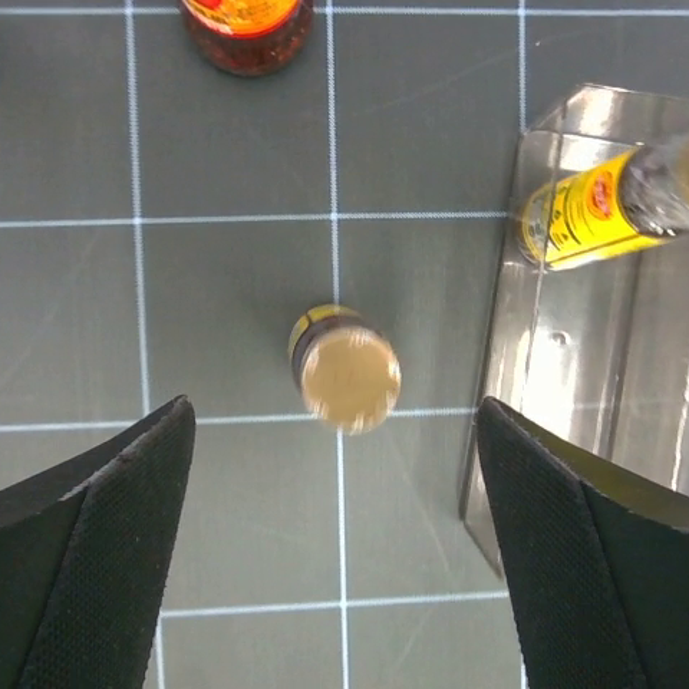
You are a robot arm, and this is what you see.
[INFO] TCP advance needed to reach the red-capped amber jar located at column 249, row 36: 7.3 in
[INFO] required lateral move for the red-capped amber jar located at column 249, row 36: left
